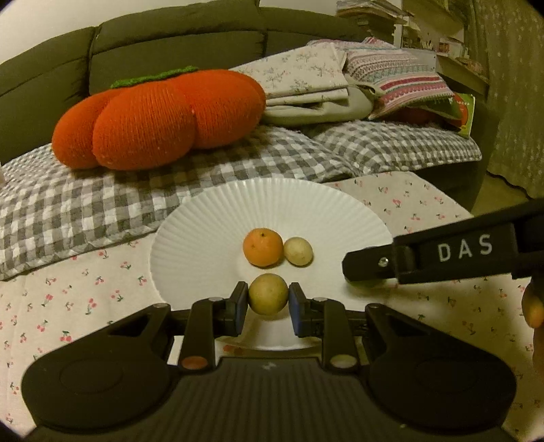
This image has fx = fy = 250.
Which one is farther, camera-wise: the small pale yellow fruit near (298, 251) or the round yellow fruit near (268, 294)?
The small pale yellow fruit.
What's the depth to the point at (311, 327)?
Approximately 104 mm.
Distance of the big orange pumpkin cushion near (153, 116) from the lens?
Approximately 241 mm.
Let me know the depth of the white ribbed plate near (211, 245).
Approximately 239 mm.
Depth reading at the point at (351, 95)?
Approximately 474 mm.
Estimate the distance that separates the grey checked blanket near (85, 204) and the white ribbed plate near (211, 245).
Approximately 172 mm.
